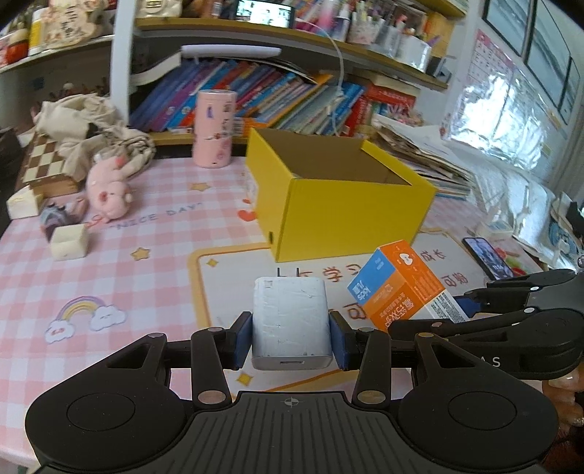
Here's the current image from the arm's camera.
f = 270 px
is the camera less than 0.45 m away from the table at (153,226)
Yes.

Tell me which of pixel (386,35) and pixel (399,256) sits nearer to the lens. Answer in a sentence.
Of pixel (386,35) and pixel (399,256), the camera is closer to pixel (399,256).

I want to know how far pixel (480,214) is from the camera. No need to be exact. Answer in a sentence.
In camera coordinates, pixel (480,214) has a depth of 0.68 m.

